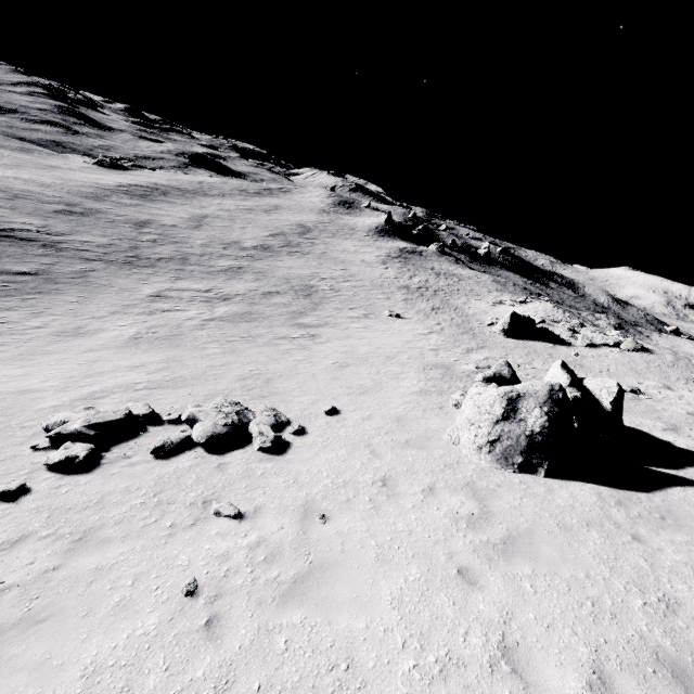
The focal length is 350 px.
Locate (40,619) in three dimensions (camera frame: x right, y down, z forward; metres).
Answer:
(-4.41, 3.92, 4.99)

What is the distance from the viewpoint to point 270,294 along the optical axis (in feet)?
114

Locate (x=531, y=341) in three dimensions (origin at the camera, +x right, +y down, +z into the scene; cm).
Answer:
(1569, -51, 2945)

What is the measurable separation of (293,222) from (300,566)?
243 feet

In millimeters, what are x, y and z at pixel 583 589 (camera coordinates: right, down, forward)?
(4094, 4188, 5996)

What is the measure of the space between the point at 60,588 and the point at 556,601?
8.01m

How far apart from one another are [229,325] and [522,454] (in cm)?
1962

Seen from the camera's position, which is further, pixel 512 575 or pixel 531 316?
pixel 531 316

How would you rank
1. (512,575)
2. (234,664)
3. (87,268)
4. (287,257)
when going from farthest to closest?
1. (287,257)
2. (87,268)
3. (512,575)
4. (234,664)

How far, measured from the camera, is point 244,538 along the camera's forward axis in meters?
6.70

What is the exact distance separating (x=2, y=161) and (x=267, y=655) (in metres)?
99.9

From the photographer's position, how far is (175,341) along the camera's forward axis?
63.9ft

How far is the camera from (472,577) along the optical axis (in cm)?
611

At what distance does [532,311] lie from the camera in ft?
119

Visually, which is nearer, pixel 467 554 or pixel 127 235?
pixel 467 554

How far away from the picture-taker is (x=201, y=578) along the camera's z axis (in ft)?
19.0

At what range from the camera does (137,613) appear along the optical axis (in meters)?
5.16

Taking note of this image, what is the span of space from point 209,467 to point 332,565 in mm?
4321

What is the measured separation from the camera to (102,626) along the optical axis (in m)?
4.95

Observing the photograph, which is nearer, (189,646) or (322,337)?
(189,646)

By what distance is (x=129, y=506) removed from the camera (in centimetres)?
736

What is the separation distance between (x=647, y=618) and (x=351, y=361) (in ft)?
48.7

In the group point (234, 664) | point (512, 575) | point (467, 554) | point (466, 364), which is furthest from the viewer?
point (466, 364)
